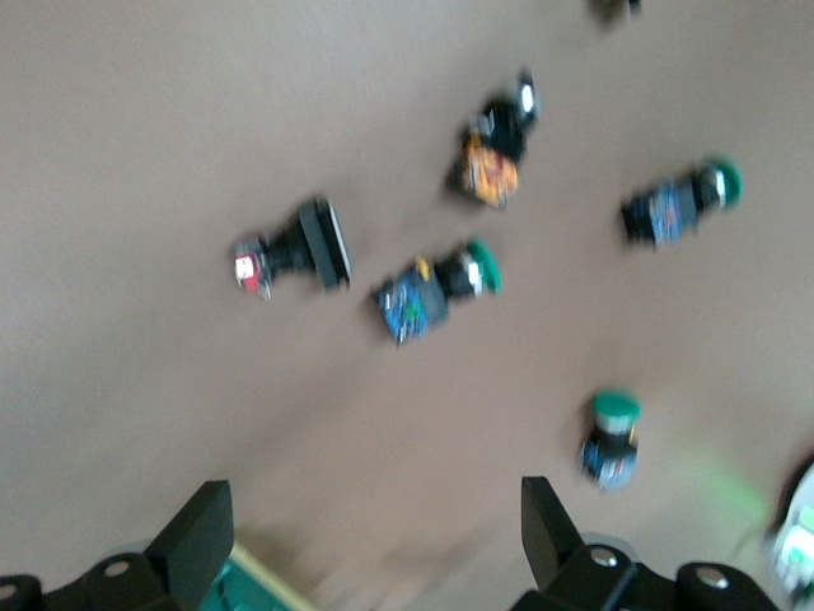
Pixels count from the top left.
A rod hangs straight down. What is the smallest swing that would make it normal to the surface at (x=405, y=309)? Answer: 7 degrees
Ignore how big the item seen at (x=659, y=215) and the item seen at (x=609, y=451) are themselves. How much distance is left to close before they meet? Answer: 0.125 meters
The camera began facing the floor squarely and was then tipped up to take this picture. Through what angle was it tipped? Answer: 25 degrees
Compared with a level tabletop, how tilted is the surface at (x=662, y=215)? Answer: 9 degrees
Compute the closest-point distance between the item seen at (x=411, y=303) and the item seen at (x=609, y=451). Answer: 0.151 meters
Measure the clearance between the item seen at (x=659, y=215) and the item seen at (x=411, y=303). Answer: 0.120 meters
